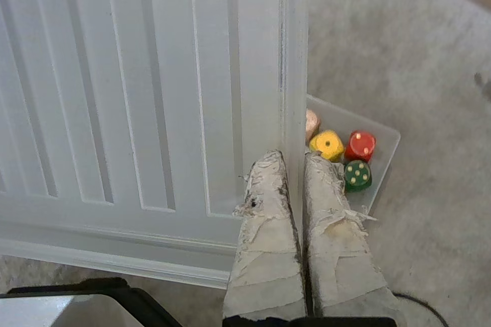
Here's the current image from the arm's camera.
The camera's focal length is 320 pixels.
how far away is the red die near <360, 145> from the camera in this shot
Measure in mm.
596mm or so.

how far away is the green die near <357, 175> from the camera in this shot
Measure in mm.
586mm or so.

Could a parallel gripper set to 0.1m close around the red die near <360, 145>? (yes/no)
yes

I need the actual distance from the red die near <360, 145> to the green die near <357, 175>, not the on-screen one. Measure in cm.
My estimate is 5.8cm.

